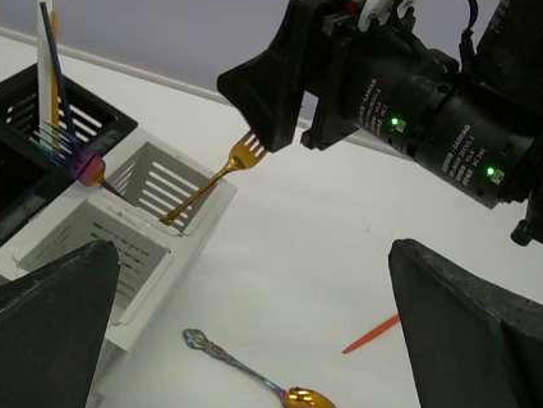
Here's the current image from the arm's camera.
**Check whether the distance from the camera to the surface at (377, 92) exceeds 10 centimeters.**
yes

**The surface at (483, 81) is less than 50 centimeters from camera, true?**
yes

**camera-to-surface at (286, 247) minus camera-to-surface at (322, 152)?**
-16.6 centimeters

